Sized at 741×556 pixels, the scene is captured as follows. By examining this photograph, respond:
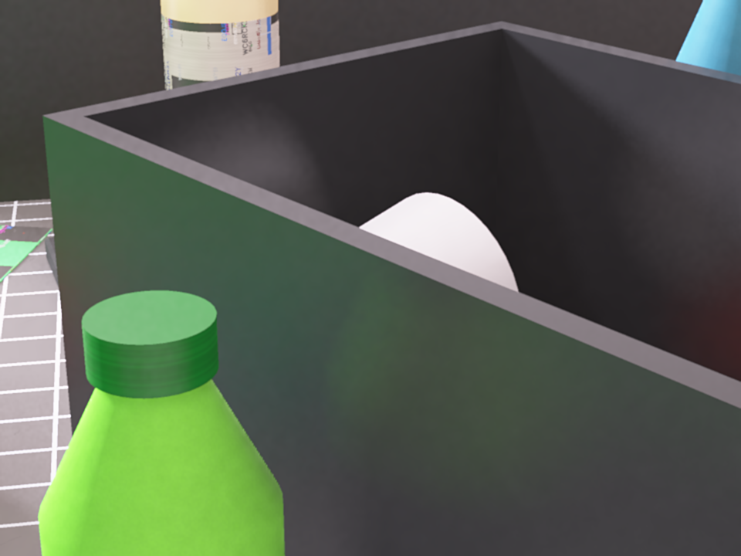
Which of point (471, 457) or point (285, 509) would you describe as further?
point (285, 509)

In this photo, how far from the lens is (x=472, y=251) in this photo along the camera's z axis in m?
0.471

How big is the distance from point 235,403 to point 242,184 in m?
0.062

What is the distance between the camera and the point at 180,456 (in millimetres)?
322

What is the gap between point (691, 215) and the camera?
507mm

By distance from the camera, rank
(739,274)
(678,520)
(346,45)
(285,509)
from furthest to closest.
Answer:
1. (346,45)
2. (739,274)
3. (285,509)
4. (678,520)

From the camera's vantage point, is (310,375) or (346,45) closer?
(310,375)

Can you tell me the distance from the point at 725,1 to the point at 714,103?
9.0 cm

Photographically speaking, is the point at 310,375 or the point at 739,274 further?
the point at 739,274

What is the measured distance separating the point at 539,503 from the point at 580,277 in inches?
9.84

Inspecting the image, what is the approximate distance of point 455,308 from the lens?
319 millimetres

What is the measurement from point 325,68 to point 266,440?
160 millimetres

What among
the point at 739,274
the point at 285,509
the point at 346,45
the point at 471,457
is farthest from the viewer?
the point at 346,45

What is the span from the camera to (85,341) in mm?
322

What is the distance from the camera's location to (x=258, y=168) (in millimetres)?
495

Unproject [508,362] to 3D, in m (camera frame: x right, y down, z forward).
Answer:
(0.029, 0.018, 0.310)

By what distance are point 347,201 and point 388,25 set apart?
19.62 inches

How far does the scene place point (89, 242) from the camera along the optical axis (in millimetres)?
442

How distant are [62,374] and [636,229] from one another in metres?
0.280

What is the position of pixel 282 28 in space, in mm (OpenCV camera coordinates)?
(-60, -170, 990)

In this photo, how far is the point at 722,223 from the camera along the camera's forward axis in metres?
0.497

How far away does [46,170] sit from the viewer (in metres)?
0.997

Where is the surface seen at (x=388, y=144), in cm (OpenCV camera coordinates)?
(0.7, -4.9, 53.2)
